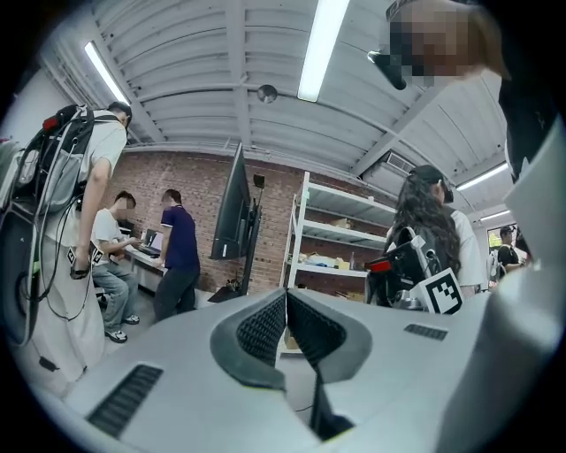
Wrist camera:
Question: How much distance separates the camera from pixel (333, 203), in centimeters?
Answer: 168.9 cm

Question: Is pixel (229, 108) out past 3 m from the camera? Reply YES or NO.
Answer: NO

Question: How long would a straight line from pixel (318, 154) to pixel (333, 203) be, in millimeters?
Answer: 1098 mm

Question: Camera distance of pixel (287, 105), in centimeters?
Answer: 140.3 cm

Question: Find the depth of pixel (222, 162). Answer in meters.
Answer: 2.014 m

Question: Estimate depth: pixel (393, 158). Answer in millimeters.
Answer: 1523 mm

